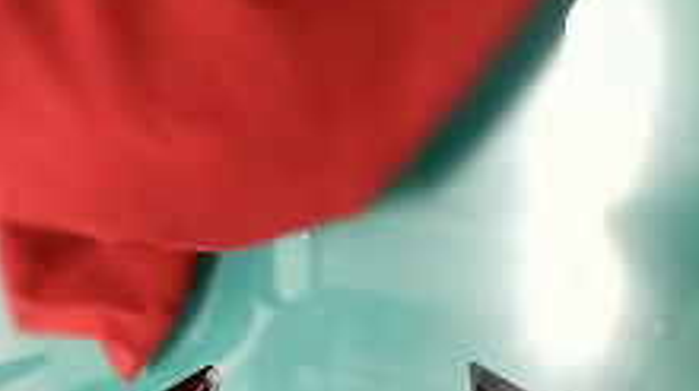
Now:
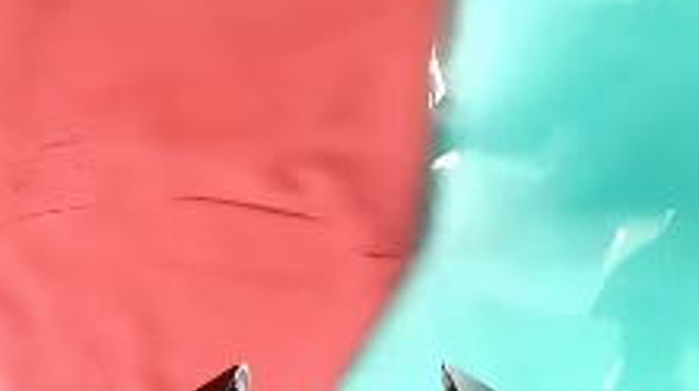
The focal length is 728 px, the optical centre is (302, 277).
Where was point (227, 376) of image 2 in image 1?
on the gripper
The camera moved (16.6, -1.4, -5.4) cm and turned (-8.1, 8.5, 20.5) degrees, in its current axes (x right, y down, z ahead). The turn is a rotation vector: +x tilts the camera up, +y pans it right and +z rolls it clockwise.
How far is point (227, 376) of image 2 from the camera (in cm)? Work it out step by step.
Same point in image 1: it moves with the camera, so can't triangulate
Depth ≈ 15.9 cm
